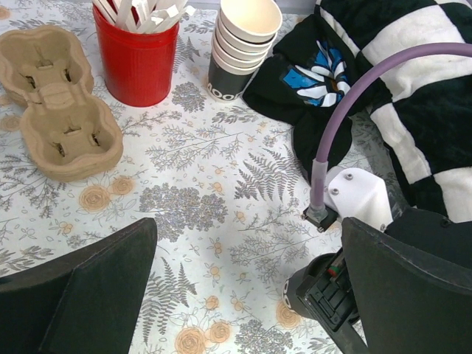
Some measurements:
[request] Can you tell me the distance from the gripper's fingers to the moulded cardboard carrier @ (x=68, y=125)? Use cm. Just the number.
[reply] 38.7
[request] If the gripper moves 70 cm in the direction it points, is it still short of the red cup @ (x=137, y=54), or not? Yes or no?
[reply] No.
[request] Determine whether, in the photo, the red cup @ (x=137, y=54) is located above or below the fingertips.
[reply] Above.
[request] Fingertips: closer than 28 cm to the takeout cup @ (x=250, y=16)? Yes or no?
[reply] No.
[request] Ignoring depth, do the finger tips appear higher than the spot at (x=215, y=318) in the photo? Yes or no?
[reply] Yes.
